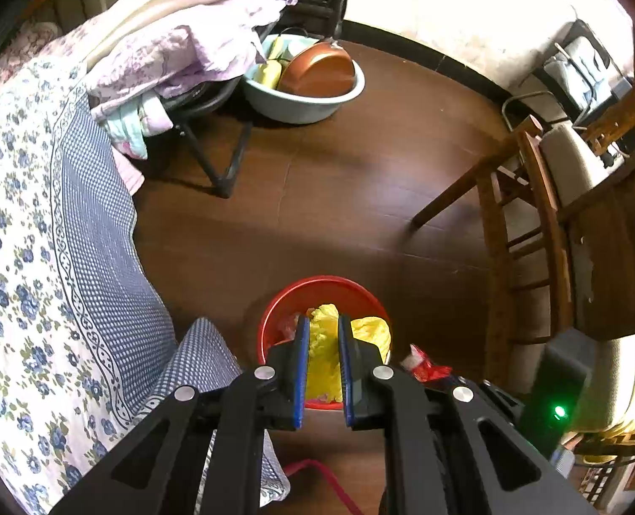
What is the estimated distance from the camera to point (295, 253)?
595 mm

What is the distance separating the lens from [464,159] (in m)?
0.818

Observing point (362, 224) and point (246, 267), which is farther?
point (362, 224)

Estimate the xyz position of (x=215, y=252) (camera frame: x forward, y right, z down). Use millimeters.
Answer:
(561, -234, -12)

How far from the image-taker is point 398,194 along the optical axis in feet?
2.295

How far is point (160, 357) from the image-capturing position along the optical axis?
0.263 meters

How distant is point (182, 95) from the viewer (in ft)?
0.965

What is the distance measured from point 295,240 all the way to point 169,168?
408 mm

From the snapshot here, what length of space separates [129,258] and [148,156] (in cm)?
42.2

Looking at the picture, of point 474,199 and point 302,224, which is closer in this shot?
point 302,224

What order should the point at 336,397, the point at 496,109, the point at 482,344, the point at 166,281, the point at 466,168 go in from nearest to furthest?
the point at 336,397 < the point at 166,281 < the point at 482,344 < the point at 466,168 < the point at 496,109

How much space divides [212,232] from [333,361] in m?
0.531

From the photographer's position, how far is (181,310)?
0.510 m

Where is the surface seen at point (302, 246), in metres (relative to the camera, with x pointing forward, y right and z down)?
(0.603, -0.034, -0.026)

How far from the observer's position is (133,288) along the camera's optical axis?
0.297 metres

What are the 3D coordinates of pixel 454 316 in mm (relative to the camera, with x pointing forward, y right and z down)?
(620, 368, 160)

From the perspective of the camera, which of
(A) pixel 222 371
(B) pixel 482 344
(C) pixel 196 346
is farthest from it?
(B) pixel 482 344

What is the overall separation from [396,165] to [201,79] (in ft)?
1.988

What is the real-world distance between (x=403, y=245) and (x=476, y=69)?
3.873 feet

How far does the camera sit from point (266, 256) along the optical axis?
0.580 meters

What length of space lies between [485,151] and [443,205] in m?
0.608

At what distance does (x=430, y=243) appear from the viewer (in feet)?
2.200

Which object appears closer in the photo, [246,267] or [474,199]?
[246,267]
